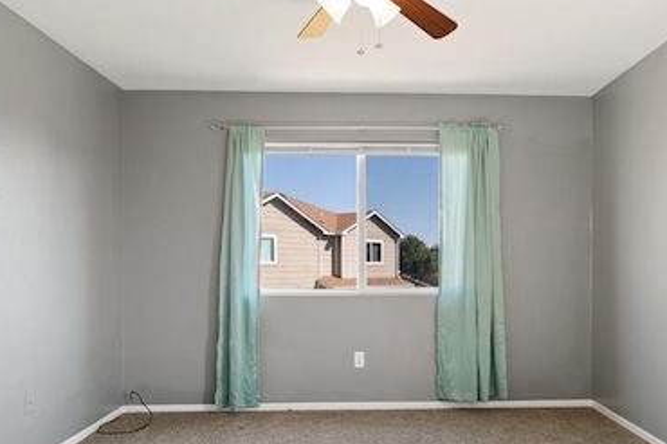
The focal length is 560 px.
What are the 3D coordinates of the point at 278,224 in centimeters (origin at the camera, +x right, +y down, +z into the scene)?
(-41, 3, 441)

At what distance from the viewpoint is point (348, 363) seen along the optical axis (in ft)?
13.6

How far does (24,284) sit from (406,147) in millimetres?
2600

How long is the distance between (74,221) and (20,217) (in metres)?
0.55

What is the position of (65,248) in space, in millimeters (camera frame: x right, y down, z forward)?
(-1579, 170, 3504)

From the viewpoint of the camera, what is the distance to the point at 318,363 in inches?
163

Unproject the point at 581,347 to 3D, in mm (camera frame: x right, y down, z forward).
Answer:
(1878, 949, 4032)

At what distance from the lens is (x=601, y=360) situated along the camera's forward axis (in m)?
3.86

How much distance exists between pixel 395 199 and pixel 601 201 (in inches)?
59.6

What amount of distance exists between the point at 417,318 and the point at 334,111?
65.6 inches

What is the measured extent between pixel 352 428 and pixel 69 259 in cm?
204

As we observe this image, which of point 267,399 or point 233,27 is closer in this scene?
point 233,27

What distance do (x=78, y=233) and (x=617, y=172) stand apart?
11.6ft

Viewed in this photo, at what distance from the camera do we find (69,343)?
3.49 meters

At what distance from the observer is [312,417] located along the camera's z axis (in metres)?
3.86

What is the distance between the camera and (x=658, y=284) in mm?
3113

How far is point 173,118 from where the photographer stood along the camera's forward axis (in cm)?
433

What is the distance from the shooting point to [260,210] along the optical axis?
4.20 m

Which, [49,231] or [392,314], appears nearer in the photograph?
[49,231]

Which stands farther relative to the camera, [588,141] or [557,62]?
[588,141]

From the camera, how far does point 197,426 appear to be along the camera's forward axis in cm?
371
